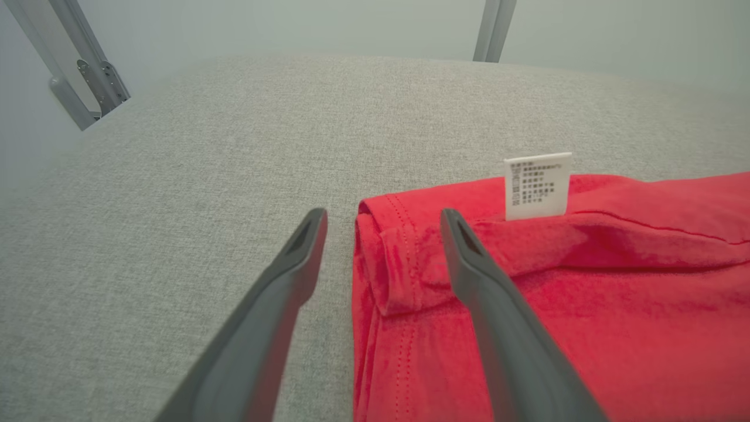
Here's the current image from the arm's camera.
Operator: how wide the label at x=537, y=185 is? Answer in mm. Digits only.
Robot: 27
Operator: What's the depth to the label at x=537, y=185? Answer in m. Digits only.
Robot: 0.123
